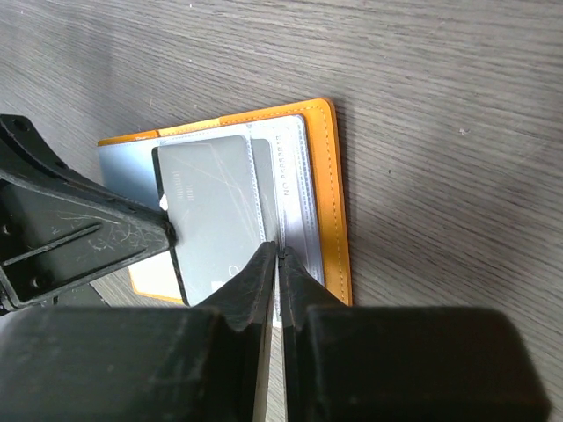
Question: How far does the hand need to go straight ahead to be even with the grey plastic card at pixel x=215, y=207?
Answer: 2.3 cm

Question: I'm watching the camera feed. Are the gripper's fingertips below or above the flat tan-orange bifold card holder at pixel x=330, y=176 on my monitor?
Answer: below

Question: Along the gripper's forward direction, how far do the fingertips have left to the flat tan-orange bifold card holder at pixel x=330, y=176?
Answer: 1.6 cm

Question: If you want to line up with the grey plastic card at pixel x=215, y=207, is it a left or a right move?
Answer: left

